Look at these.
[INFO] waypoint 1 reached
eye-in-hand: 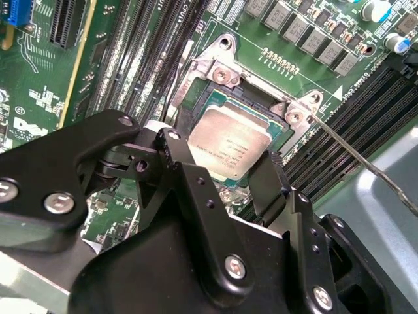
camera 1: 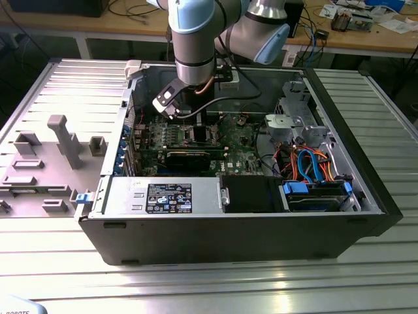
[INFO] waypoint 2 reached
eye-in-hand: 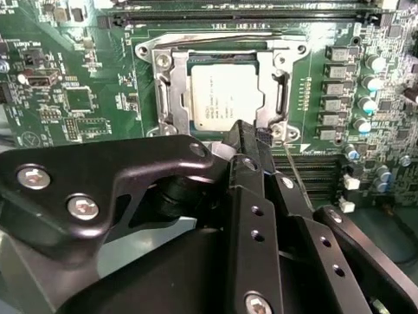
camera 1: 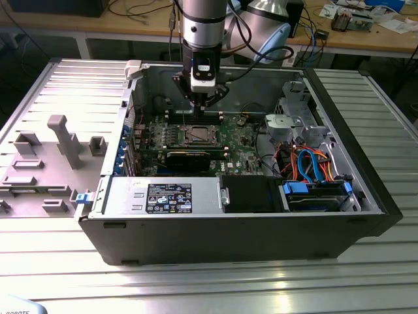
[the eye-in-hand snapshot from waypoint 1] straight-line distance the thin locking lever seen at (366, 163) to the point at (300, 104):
4.8 centimetres
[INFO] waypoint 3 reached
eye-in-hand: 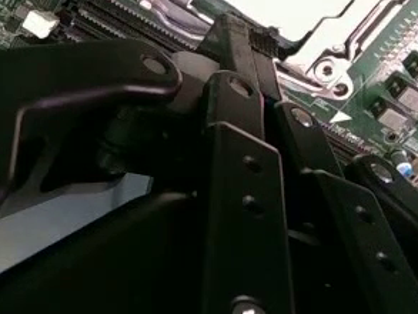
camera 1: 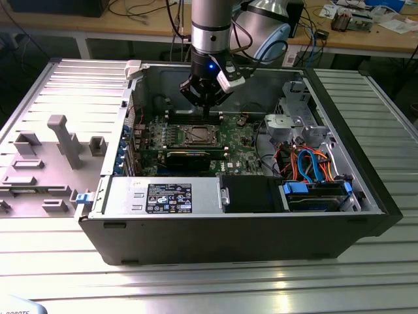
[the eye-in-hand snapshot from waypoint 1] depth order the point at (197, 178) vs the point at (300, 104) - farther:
The point at (300, 104)
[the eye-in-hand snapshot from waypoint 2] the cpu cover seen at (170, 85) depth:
21.1 centimetres
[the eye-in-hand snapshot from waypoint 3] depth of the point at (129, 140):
10.8 centimetres
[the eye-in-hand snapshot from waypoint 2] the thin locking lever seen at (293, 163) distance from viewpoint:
23.7 centimetres
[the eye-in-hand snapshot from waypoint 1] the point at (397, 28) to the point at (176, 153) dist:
11.6 centimetres
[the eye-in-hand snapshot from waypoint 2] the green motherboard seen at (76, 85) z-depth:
21.8 centimetres
